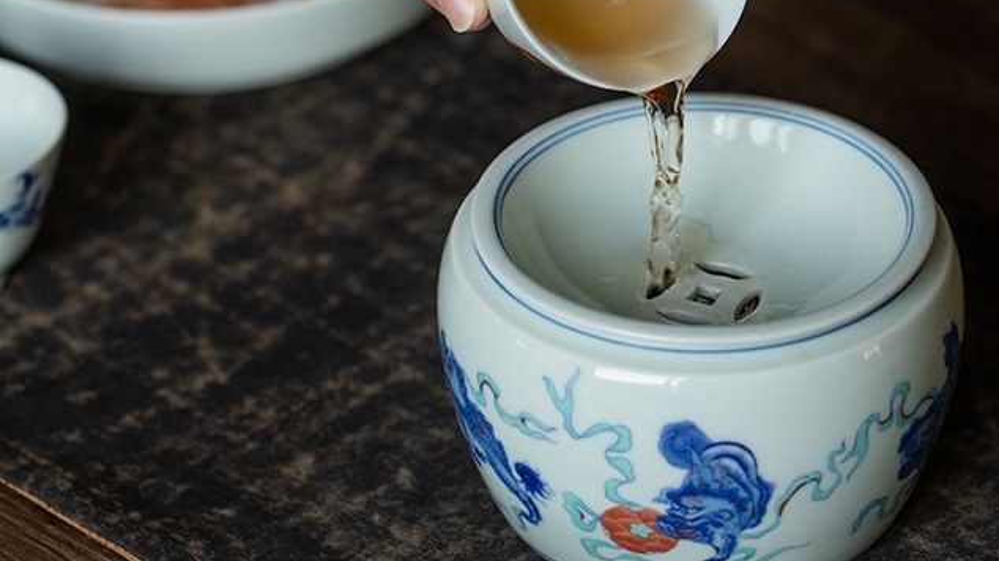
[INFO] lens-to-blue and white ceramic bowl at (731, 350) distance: 593 mm
